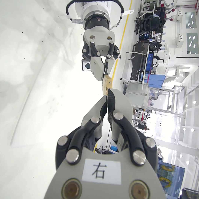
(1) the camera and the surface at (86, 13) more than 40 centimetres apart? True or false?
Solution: false
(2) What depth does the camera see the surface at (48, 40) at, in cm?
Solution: 27.1 centimetres
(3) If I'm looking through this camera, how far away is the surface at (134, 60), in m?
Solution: 2.800 metres
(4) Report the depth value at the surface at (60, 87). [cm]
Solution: 33.7 centimetres
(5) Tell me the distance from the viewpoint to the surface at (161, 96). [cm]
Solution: 274.2 centimetres
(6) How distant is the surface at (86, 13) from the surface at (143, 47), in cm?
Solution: 363.9 centimetres
